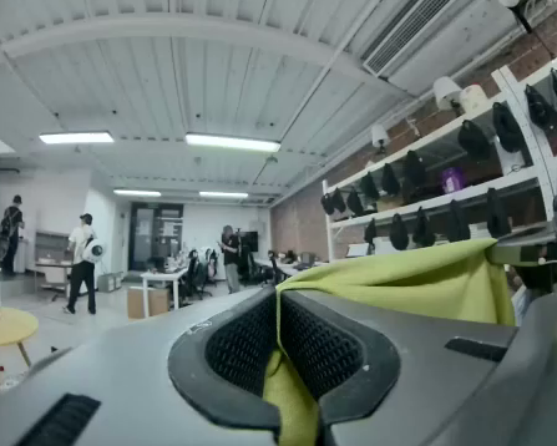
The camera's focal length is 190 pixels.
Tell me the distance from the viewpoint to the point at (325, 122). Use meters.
2.383

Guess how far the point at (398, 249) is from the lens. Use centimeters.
129.2

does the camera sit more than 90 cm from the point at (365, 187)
Yes

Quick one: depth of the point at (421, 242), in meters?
1.079

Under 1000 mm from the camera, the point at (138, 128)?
No

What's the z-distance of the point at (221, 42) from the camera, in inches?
44.7

